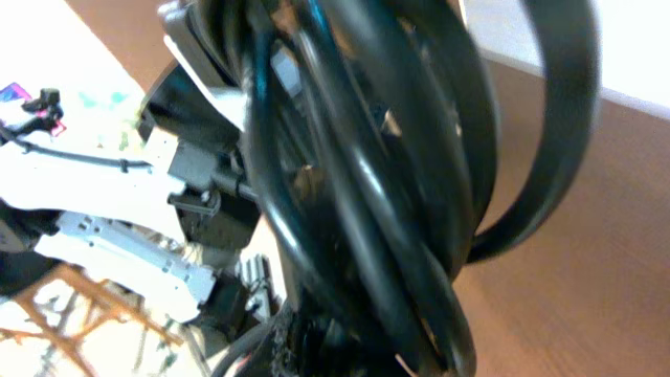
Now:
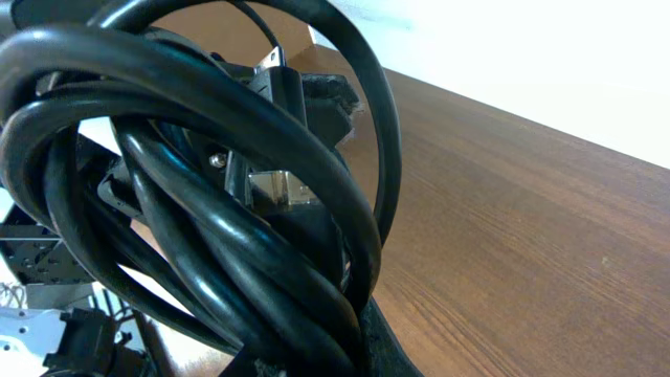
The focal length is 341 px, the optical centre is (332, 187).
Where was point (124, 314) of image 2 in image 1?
[259, 284]
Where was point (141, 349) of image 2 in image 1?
[267, 316]
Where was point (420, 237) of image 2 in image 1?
[567, 269]
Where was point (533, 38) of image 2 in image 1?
out of view
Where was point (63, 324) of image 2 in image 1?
[212, 282]
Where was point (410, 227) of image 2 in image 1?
[556, 255]
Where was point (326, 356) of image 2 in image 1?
moved
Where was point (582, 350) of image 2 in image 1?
out of view
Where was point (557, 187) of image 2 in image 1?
out of view
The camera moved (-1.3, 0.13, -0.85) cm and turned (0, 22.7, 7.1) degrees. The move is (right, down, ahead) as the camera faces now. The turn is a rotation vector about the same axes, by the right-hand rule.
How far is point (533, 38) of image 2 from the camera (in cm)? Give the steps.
Same point in image 1: out of view, so can't triangulate
Depth ~ 53.7 cm
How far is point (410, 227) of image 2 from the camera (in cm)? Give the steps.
Same point in image 1: (556, 255)
Lens distortion: small
Corrected for the turn = (556, 255) rotated by (0, -22.7, -7.1) degrees = (401, 228)
Parallax in x = 401 - 410 = -9 px, too small to triangulate
Depth ~ 55.1 cm
